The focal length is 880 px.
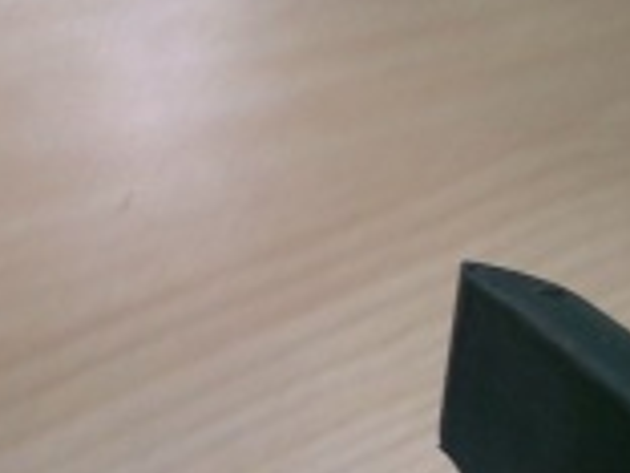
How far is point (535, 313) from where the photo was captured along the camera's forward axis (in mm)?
97

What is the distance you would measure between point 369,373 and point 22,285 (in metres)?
0.095

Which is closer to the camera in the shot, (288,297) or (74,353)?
(74,353)

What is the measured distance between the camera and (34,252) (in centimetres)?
23.7

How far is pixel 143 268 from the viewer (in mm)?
242

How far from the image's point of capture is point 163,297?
0.236 metres

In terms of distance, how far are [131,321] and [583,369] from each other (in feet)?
0.519

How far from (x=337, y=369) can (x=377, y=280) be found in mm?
36

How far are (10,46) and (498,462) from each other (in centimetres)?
25.8

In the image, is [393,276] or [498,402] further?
[393,276]

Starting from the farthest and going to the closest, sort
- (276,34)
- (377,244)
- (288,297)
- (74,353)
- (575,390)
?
(276,34)
(377,244)
(288,297)
(74,353)
(575,390)

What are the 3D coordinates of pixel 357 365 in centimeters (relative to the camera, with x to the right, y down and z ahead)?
(1.0, 3.4, 23.5)

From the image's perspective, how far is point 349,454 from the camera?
21.4 cm

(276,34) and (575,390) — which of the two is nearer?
(575,390)

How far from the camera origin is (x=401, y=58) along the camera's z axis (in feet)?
1.135

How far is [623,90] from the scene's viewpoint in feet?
1.168

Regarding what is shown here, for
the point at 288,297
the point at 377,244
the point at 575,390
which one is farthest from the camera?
the point at 377,244

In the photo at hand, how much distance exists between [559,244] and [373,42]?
11.2 cm

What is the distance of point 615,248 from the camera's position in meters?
0.290

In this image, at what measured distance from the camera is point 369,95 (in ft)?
1.065

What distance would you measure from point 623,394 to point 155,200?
0.642 ft

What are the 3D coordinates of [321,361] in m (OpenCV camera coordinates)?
(0.001, 0.033, 0.233)

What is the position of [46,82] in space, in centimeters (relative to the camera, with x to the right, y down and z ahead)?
(-9.3, -5.3, 29.4)
